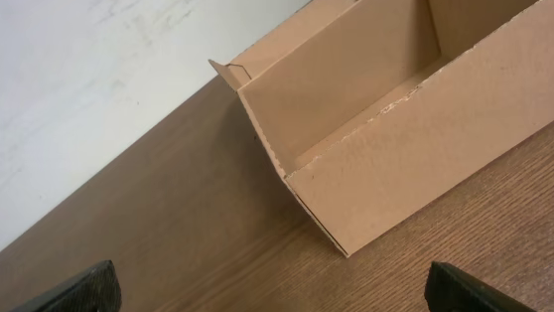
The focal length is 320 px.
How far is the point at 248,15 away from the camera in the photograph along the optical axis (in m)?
0.574

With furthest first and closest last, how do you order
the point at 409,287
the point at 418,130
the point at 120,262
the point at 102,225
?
the point at 102,225 → the point at 120,262 → the point at 409,287 → the point at 418,130

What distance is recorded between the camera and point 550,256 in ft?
0.586

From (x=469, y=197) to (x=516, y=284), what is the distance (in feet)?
0.203

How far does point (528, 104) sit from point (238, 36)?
19.01 inches

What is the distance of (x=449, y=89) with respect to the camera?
0.174m

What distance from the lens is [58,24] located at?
47.8 cm

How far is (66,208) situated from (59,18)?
0.325 meters

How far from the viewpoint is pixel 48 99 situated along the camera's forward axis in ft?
1.719

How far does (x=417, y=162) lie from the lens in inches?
7.90

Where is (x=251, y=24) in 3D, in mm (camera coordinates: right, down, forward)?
(-46, -238, 584)

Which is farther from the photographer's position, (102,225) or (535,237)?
(102,225)

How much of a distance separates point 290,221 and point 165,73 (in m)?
0.406

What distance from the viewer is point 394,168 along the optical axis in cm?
19.6

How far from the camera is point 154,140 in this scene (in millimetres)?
563

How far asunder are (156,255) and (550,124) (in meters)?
0.379

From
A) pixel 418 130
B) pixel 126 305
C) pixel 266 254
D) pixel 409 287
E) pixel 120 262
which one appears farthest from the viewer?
pixel 120 262

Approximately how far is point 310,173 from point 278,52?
264mm

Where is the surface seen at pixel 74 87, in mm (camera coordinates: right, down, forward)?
(-335, -113, 530)

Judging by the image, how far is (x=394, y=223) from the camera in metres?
0.232

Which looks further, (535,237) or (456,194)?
(456,194)

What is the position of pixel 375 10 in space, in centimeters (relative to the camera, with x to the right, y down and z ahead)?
(8.6, -12.7, 28.1)

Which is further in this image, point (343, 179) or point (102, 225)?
point (102, 225)
